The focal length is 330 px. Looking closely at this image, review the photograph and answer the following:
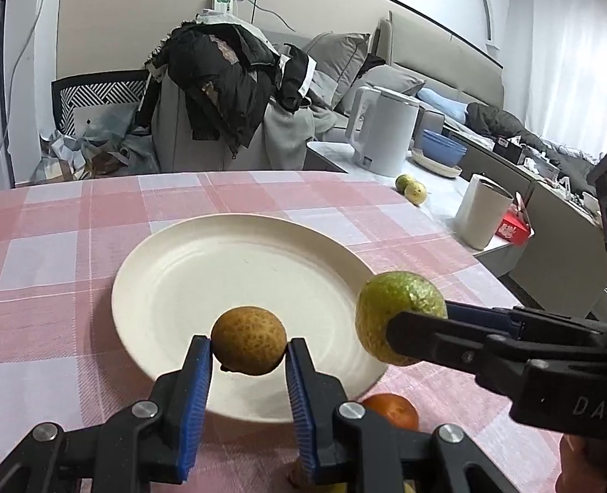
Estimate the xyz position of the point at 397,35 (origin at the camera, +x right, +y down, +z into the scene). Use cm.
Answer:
(86.3, -175.9, 232.6)

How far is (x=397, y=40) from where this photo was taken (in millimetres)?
2345

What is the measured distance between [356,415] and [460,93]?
144.85 inches

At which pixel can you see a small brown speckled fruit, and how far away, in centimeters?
(248, 339), 12.6 centimeters

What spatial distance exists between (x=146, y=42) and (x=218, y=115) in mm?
1196

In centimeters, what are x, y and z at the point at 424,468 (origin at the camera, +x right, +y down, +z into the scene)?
(3.2, 5.3, 6.5)

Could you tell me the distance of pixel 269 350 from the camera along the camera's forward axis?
127 millimetres

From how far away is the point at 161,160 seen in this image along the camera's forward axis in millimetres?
1498

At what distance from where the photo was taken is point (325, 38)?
1.803 meters

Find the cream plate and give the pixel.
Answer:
(204,267)

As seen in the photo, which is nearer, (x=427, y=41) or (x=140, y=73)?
(x=140, y=73)

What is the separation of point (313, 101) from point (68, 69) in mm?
1574

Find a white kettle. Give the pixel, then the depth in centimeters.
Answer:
(382,137), 100.2 centimeters

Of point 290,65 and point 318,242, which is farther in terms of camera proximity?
point 290,65

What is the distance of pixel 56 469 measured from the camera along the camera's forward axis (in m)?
0.045

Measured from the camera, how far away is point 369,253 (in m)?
0.426

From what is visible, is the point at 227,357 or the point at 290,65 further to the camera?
the point at 290,65

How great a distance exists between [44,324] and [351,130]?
99.2cm

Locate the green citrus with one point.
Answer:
(386, 299)

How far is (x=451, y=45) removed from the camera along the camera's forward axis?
8.704 ft

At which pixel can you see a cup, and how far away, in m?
(483, 210), 0.743 m

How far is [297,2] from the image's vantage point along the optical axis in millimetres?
1991
